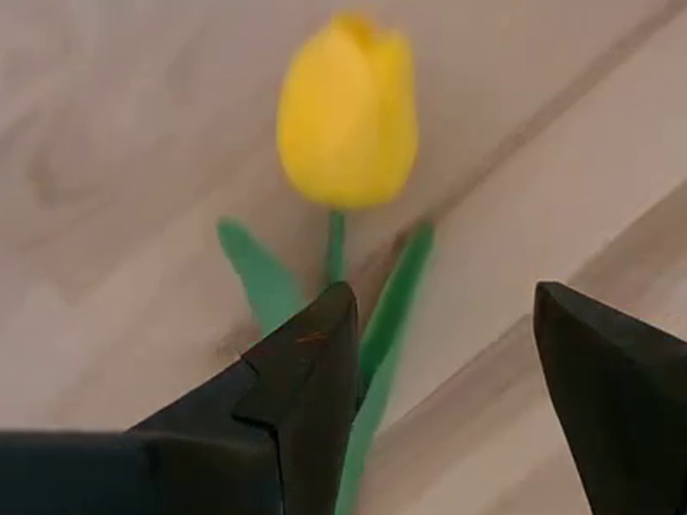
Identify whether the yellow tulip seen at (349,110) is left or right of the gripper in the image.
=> left
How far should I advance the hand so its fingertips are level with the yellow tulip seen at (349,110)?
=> 0.033 m
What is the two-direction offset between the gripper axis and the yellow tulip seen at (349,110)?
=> left 0.020 m / up 0.034 m
